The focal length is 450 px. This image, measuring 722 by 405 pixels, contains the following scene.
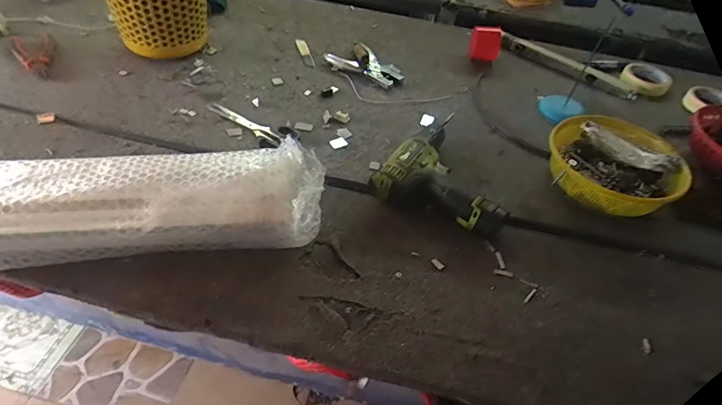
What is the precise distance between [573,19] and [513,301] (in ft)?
3.813

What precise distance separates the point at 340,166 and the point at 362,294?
0.732 ft

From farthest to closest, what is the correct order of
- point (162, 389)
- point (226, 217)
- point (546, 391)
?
point (162, 389)
point (226, 217)
point (546, 391)

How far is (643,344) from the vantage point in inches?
20.21

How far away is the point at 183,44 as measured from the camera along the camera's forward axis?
0.816 meters

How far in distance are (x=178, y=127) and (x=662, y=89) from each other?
93.7 centimetres

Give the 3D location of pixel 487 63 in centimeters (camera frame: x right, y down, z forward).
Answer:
(26.3, -28.9, 92.4)

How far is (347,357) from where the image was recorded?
47.8 centimetres

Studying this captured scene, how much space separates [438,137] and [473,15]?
84.7 centimetres

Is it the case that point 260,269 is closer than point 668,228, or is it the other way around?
point 260,269

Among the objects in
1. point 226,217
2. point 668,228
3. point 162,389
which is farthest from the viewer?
point 162,389

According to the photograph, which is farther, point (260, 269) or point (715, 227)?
point (715, 227)

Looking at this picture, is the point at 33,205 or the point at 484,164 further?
the point at 484,164

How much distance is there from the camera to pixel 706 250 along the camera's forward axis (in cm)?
61.5

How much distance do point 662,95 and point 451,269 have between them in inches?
26.97

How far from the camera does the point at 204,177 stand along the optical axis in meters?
0.524

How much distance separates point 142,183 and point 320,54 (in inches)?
19.93

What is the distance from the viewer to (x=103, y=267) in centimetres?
51.9

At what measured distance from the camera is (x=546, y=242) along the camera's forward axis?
613mm

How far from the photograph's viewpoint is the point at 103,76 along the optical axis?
2.553 feet

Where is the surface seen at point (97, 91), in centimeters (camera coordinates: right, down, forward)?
(-44.4, -18.7, 75.0)

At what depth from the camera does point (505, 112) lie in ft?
2.696

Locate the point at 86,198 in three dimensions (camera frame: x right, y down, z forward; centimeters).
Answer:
(-31.3, -0.4, 50.9)
